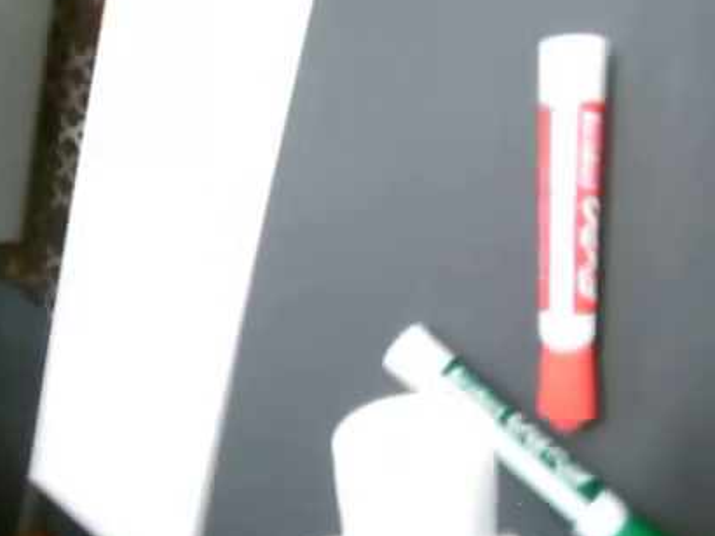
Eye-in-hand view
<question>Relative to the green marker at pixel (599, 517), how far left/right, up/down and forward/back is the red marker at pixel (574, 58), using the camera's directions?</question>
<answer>Left: 10 millimeters, then up: 144 millimeters, then back: 12 millimeters.</answer>
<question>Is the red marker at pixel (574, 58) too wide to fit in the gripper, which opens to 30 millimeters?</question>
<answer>No.</answer>
